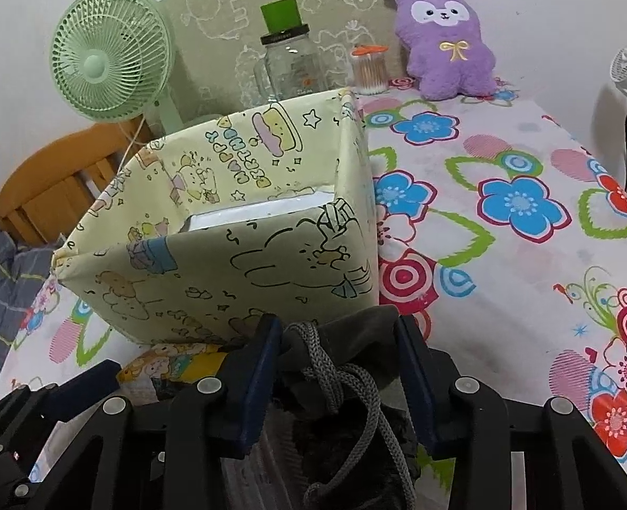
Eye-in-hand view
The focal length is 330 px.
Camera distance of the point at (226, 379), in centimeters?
8.0 centimeters.
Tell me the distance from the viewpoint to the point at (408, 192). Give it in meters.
0.271 meters.
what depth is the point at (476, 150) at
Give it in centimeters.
29.1 centimeters.
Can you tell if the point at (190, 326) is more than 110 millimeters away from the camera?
Yes.
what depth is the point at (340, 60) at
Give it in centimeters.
51.3 centimeters.
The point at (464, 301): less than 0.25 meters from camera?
Yes.
